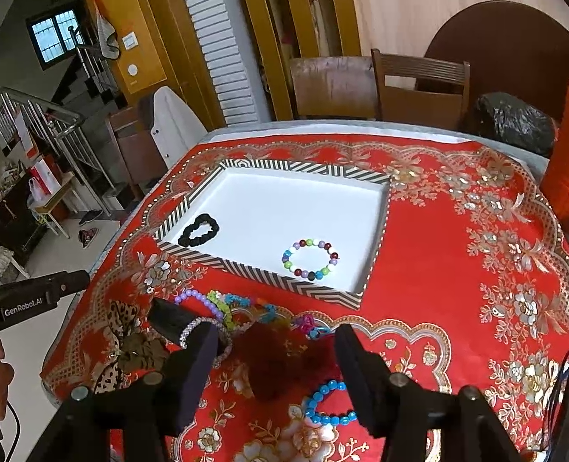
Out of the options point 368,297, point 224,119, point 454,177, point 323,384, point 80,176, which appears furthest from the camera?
point 80,176

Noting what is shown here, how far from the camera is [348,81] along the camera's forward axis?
2.971ft

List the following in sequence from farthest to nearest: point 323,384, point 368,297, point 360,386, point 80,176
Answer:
point 80,176 > point 368,297 > point 323,384 > point 360,386

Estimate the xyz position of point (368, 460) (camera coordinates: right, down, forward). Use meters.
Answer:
(0.083, 0.209, 0.161)

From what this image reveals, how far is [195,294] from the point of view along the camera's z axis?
327 mm

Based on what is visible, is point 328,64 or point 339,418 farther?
point 328,64

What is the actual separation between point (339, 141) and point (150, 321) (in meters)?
0.519

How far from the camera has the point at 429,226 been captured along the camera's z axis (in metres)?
0.350

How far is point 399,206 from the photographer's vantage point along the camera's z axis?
0.388 metres

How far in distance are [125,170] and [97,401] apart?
136.2 cm

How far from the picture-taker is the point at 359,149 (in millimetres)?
530

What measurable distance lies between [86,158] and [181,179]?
6.614 ft

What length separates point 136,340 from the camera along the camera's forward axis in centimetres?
27.6

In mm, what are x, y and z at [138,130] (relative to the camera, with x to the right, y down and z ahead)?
(-666, -489, 1010)

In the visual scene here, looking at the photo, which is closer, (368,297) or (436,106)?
(368,297)

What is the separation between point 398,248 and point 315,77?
0.907m

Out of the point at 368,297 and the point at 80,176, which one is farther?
the point at 80,176

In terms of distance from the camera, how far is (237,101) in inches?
45.85

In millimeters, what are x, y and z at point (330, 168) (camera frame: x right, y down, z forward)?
(78, -107, 431)

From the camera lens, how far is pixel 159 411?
0.058 meters

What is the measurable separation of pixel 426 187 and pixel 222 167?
1.303ft

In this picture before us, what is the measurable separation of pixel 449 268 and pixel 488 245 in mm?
92

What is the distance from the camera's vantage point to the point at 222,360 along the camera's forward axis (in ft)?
0.857
